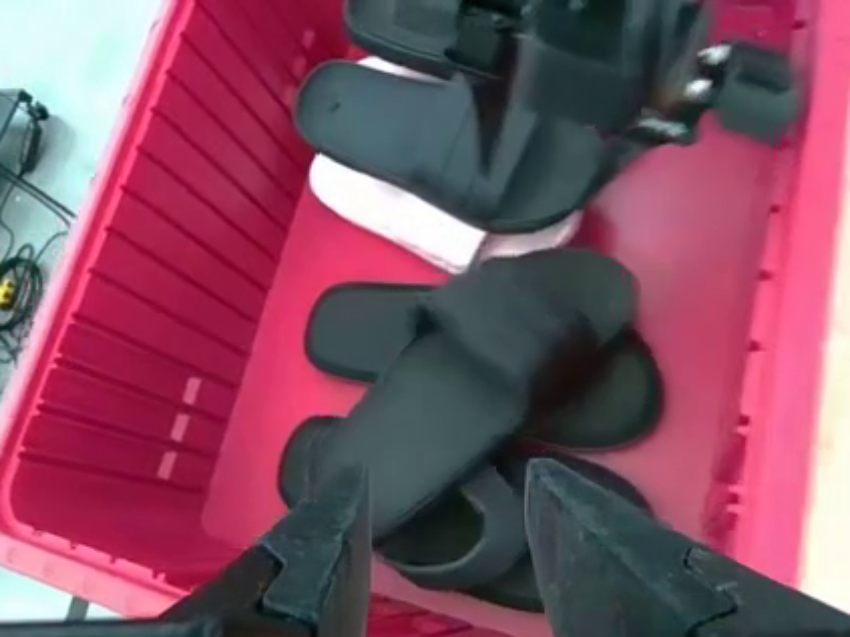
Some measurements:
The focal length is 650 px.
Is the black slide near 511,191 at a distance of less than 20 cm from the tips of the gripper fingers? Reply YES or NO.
NO

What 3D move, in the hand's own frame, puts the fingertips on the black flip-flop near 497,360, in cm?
right: 5.6 cm, down: 7.9 cm, forward: 28.9 cm

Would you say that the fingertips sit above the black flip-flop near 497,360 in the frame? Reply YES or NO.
NO

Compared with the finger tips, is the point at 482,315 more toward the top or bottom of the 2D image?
top

